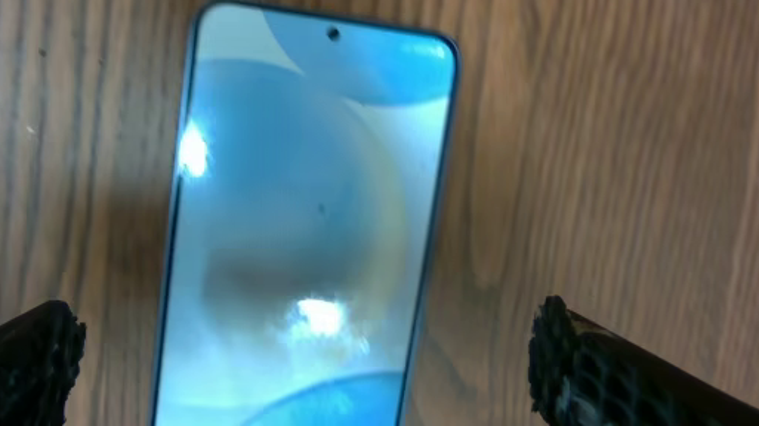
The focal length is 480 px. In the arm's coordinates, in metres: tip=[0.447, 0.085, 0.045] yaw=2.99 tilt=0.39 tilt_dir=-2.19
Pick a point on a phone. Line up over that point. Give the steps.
Phone: pixel (304, 219)
Spot straight below the gripper: (279, 258)
Error right in the picture ≈ 0.007 m
Error up in the picture ≈ 0.011 m
Picture right, in the arm's axes = (cos(yaw), sin(yaw)) = (cos(2.99), sin(2.99)) = (-0.989, 0.151)
Picture up, in the arm's axes = (-sin(yaw), cos(yaw)) = (-0.151, -0.989)
Move = error right × picture right + error up × picture up = 0.007 × (-0.989, 0.151) + 0.011 × (-0.151, -0.989) = (-0.009, -0.010) m
Target = tip + move = (0.447, 0.085) + (-0.009, -0.010) = (0.438, 0.075) m
Length of the move = √((-0.009)² + (-0.010)²) = 0.013 m
Lined up before moving (within 0.02 m)? 0.013 < 0.02, so yes
